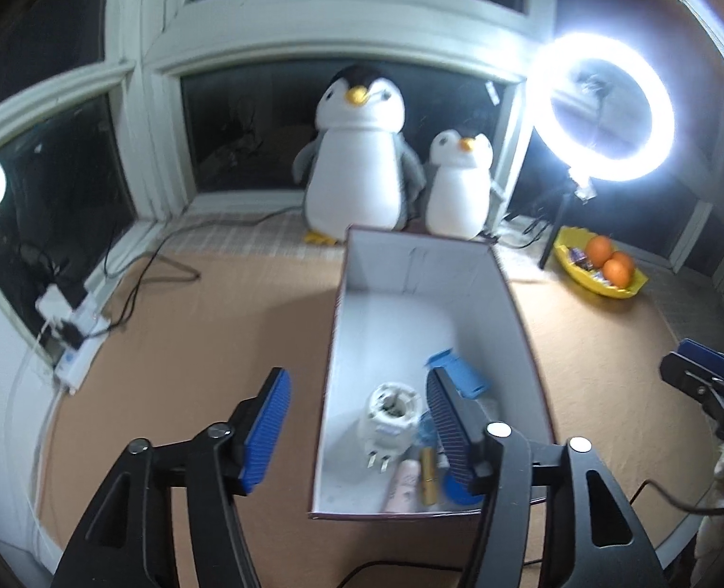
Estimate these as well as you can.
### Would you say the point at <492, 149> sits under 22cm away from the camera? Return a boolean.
False

